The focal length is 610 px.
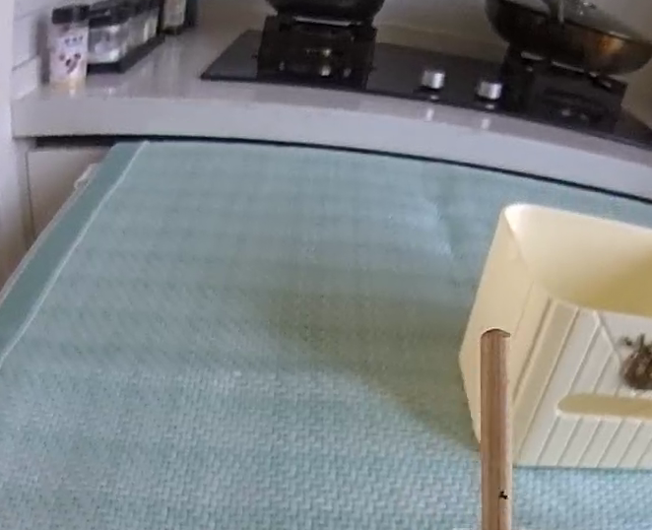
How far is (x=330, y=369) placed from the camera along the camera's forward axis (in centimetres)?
41.3

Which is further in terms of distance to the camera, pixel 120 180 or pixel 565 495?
pixel 120 180

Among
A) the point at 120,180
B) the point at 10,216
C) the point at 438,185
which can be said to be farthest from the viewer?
the point at 10,216

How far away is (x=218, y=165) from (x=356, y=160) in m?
0.166

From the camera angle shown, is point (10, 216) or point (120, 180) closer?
point (120, 180)

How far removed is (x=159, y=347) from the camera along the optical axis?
41.9 centimetres

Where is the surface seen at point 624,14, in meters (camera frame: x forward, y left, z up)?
(1.161, -0.608, 0.592)

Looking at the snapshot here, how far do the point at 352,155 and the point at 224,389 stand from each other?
0.431 metres

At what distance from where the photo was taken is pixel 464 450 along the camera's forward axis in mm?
360

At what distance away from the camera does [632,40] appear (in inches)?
33.16

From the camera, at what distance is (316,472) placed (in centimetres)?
33.8

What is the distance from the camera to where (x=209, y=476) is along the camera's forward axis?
1.084ft

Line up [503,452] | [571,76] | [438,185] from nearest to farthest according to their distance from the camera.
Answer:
[503,452] < [438,185] < [571,76]

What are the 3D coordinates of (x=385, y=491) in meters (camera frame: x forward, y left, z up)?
(0.329, -0.031, -0.128)

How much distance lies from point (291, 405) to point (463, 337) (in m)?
0.155

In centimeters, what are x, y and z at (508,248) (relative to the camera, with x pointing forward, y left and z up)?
(35.2, -10.8, 1.1)

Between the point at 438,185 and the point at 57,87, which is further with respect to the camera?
the point at 57,87

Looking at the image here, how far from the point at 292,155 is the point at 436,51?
1.919 ft

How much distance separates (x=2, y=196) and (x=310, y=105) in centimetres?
42.2

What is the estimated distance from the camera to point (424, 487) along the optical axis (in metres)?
0.333

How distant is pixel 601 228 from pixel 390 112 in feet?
1.341

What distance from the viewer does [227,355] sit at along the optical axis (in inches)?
16.41

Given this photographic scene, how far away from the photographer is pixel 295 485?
32.8 cm
